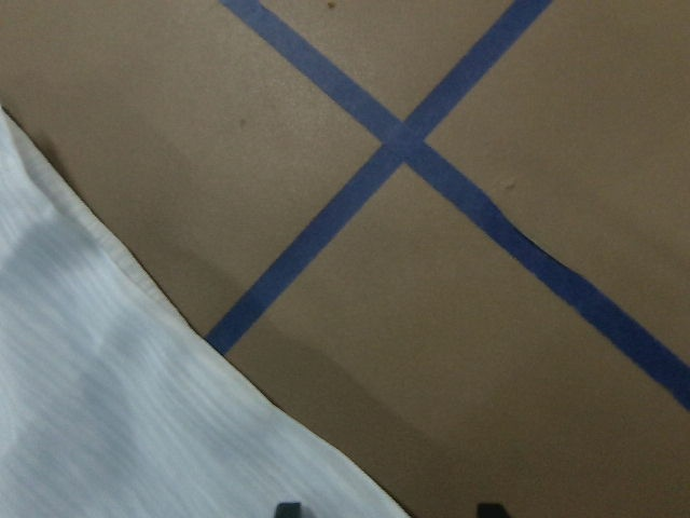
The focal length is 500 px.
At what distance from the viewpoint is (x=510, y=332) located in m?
0.159

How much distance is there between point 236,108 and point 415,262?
91 millimetres

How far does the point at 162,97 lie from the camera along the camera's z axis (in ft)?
0.652

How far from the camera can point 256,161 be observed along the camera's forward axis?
0.611ft

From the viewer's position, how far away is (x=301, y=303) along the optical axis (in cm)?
17.5

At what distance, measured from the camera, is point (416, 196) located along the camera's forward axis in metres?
0.171

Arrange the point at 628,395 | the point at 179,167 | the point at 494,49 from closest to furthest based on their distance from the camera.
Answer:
the point at 628,395 < the point at 494,49 < the point at 179,167

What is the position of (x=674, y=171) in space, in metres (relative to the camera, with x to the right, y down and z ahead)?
(0.102, -0.027, 0.155)

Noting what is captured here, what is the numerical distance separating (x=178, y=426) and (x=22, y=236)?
95 mm

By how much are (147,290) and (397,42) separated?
12.8cm

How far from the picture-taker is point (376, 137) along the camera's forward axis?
17.7 centimetres

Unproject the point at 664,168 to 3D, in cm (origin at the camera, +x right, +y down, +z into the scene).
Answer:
(10.0, -2.8, 15.6)

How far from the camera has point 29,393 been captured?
0.604 feet

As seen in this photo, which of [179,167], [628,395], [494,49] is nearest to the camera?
[628,395]

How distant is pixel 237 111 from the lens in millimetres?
191

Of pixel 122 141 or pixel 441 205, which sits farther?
pixel 122 141

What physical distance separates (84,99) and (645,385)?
231 mm

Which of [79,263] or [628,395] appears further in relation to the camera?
[79,263]

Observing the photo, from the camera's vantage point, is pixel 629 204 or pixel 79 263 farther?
pixel 79 263

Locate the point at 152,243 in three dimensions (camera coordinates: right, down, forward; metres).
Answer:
(-0.074, -0.005, 0.191)

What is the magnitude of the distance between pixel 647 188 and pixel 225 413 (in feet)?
0.508

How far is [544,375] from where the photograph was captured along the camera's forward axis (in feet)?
0.510

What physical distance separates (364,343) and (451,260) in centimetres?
4.0
